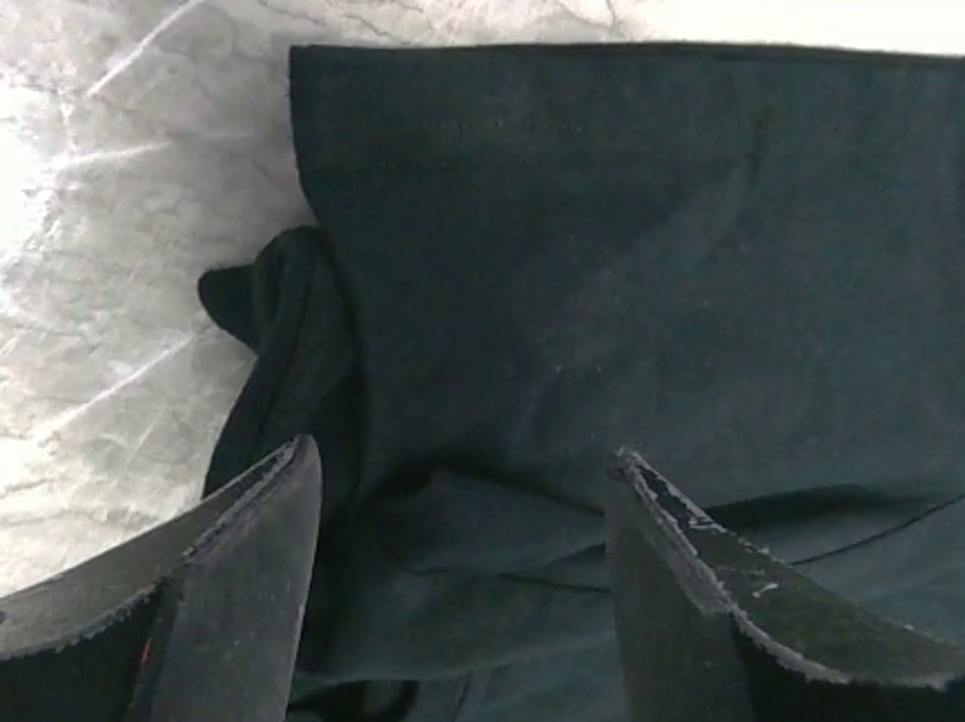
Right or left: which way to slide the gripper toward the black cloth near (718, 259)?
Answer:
right
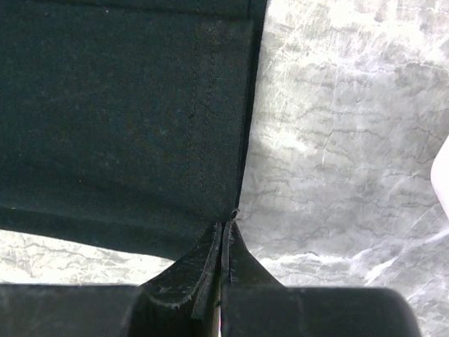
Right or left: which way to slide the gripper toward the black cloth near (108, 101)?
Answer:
left
